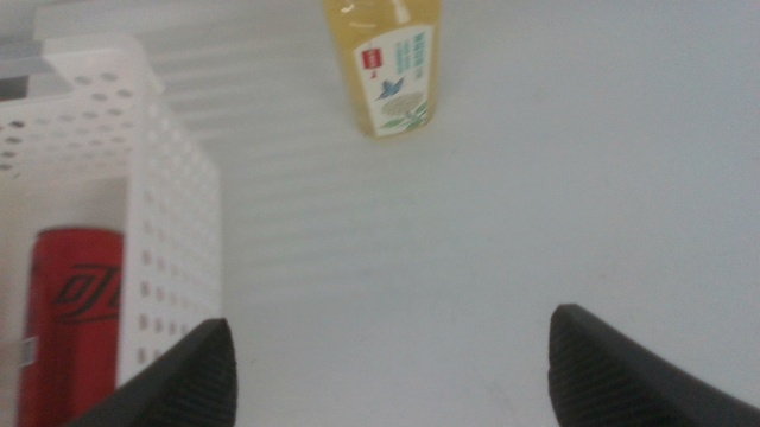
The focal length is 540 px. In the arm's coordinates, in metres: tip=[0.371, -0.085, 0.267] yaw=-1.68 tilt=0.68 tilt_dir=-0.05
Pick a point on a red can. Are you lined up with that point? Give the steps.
Red can: at (71, 320)
Going straight down, the gripper lands at: (410, 376)
Error right in the image ≈ -0.182 m
Error up in the image ≈ 0.032 m
Image right, in the arm's axes = (cos(yaw), sin(yaw)) = (cos(-1.68), sin(-1.68)) = (-0.109, -0.994)
Image up, in the arm's axes = (-sin(yaw), cos(yaw)) = (0.994, -0.109)
Move = error right · image right + error up · image up = -0.182 · (-0.109, -0.994) + 0.032 · (0.994, -0.109) = (0.052, 0.177) m
Target = tip + move = (0.371, -0.085) + (0.052, 0.177) = (0.423, 0.092) m
Length of the move = √(0.052² + 0.177²) = 0.184 m
Lined up (within 0.02 m)? 0.184 ≥ 0.02, so no
